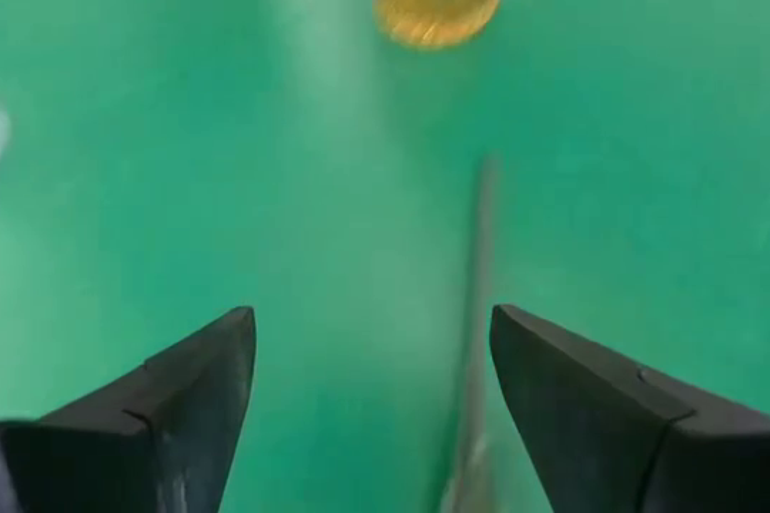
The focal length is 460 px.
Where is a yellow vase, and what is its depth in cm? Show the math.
Location: (429, 23)
Endpoints: (380, 24), (486, 24)
Apparent span = 486 - 380 = 106 px
Actual span: about 5.2 cm
Distance = focal length * actual span / apparent span = 460 * 5.2 / 106 = 22.6 cm
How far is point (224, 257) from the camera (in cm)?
19.9
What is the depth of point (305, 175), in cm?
20.8
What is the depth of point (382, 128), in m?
0.212
